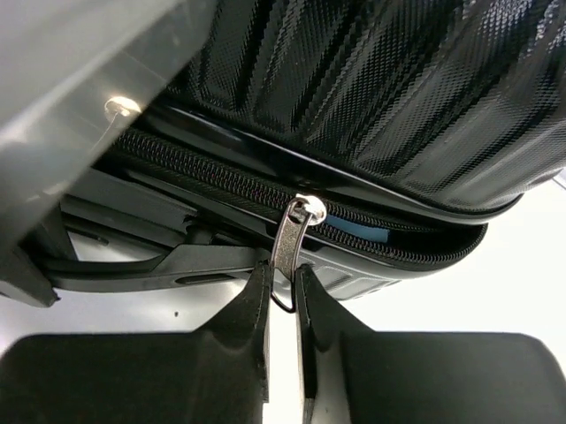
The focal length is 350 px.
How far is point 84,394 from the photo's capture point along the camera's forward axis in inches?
1.18

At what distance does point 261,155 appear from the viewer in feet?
0.51

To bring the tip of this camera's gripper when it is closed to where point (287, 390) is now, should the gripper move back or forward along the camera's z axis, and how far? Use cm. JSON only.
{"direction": "forward", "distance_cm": 6.4}

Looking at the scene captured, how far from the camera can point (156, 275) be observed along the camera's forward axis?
0.15 m

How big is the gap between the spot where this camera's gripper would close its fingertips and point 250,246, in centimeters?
4.2

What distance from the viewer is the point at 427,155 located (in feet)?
0.43

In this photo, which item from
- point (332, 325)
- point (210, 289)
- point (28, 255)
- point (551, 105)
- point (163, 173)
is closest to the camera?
point (332, 325)

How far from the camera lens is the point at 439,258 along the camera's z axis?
16.5 cm

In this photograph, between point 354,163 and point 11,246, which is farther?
point 354,163

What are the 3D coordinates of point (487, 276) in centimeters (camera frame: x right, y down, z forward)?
(17.1, 5.2, 29.8)

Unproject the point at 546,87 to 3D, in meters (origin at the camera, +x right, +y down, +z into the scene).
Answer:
(0.077, -0.038, 0.103)

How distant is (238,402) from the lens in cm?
6.1

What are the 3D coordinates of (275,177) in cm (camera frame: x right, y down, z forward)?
(-0.6, -1.8, 16.0)

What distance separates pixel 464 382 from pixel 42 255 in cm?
15.1

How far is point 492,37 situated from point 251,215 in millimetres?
112

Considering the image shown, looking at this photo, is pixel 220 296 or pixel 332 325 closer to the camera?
pixel 332 325

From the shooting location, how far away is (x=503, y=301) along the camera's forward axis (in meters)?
0.29

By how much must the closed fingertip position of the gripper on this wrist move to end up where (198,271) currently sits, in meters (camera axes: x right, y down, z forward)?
(-0.040, 0.005, 0.015)

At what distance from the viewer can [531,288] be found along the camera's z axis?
30.8cm

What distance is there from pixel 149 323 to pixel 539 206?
0.39 m

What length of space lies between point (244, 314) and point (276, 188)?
8.1cm

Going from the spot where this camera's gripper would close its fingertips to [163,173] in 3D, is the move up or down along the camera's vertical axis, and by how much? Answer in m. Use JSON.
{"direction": "up", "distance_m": 0.041}

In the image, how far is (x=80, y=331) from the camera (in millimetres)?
198

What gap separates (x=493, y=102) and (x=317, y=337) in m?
0.09

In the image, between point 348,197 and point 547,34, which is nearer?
point 547,34

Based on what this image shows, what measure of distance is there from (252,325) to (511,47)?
10.4 cm

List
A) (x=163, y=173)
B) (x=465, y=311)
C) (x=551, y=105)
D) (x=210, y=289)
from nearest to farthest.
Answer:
(x=551, y=105), (x=163, y=173), (x=210, y=289), (x=465, y=311)
